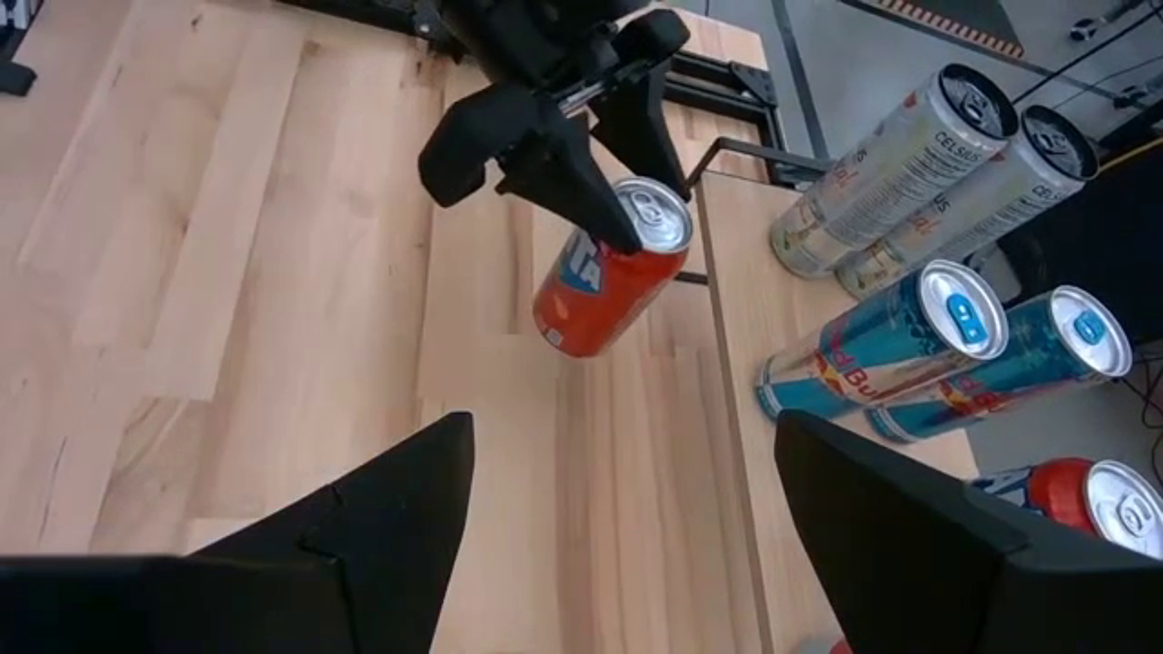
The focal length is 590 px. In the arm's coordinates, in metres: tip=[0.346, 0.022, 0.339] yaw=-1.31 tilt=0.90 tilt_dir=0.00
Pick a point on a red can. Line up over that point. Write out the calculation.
Red can: at (604, 282)
Spot straight below the gripper: (429, 590)
Offset right in the picture ≈ 0.061 m
Offset up in the picture ≈ 0.150 m
Picture right, in the arm's axes = (cos(yaw), sin(yaw)) = (cos(-1.31), sin(-1.31)) = (0.258, -0.966)
Picture up, in the arm's axes = (-sin(yaw), cos(yaw)) = (0.966, 0.258)
Move = offset right * picture right + offset up * picture up = 0.061 * (0.258, -0.966) + 0.150 * (0.966, 0.258) = (0.161, -0.020) m
New position = tip + move = (0.346, 0.022) + (0.161, -0.020) = (0.507, 0.002) m
Distance to move = sqrt(0.161^2 + (-0.020)^2) = 0.162 m
Lined up to begin with (within 0.02 m)? 0.162 >= 0.02, so no
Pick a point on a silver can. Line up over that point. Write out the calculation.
Silver can: at (1123, 505)
Spot straight below the gripper: (429, 590)
Offset right in the picture ≈ 0.287 m
Offset up in the picture ≈ 0.025 m
Picture right, in the arm's axes = (cos(yaw), sin(yaw)) = (cos(-1.31), sin(-1.31)) = (0.258, -0.966)
Picture up, in the arm's axes = (-sin(yaw), cos(yaw)) = (0.966, 0.258)
Move = offset right * picture right + offset up * picture up = 0.287 * (0.258, -0.966) + 0.025 * (0.966, 0.258) = (0.098, -0.271) m
New position = tip + move = (0.346, 0.022) + (0.098, -0.271) = (0.444, -0.249) m
Distance to move = sqrt(0.098^2 + (-0.271)^2) = 0.288 m
Lined up to begin with (within 0.02 m)? 0.288 >= 0.02, so no
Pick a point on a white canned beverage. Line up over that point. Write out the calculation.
White canned beverage: at (947, 129)
Spot straight below the gripper: (429, 590)
Offset right in the picture ≈ 0.220 m
Offset up in the picture ≈ 0.214 m
Picture right, in the arm's axes = (cos(yaw), sin(yaw)) = (cos(-1.31), sin(-1.31)) = (0.258, -0.966)
Picture up, in the arm's axes = (-sin(yaw), cos(yaw)) = (0.966, 0.258)
Move = offset right * picture right + offset up * picture up = 0.220 * (0.258, -0.966) + 0.214 * (0.966, 0.258) = (0.263, -0.157) m
New position = tip + move = (0.346, 0.022) + (0.263, -0.157) = (0.609, -0.135) m
Distance to move = sqrt(0.263^2 + (-0.157)^2) = 0.306 m
Lined up to begin with (within 0.02 m)? 0.306 >= 0.02, so no
